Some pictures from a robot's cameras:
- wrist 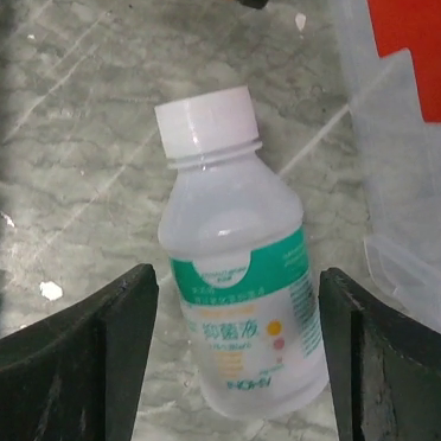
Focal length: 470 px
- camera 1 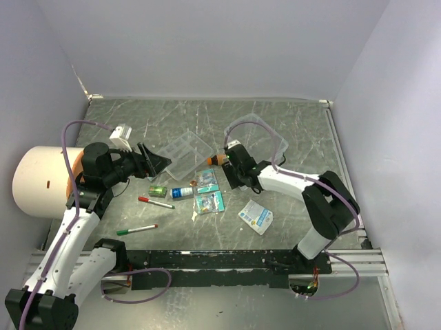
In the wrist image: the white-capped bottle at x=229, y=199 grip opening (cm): 4.1
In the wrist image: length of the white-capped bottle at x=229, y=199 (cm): 9.9
